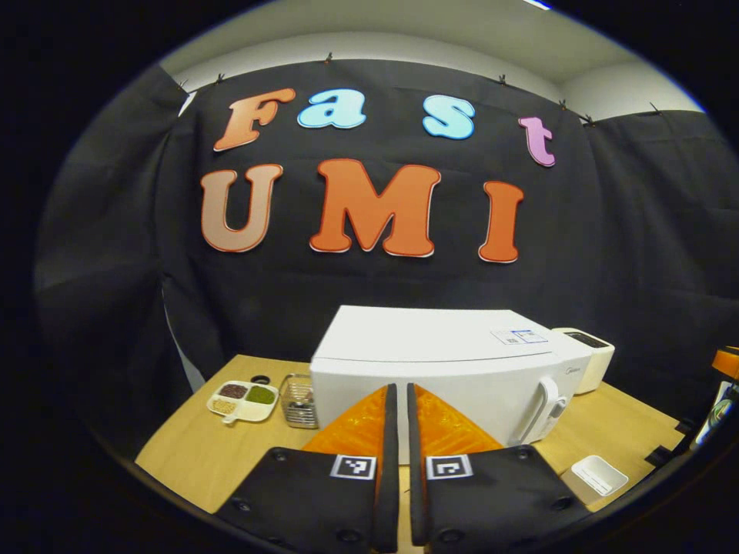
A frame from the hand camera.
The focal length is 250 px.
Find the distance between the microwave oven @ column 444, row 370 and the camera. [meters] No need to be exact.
Approx. 0.25 meters
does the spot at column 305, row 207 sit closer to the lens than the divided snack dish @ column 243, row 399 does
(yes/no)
No
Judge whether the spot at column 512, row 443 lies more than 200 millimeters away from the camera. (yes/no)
Yes
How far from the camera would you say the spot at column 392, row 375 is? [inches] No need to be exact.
Approx. 10 inches
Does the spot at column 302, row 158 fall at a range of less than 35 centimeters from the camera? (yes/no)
No
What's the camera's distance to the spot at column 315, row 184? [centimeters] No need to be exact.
Approx. 67 centimeters
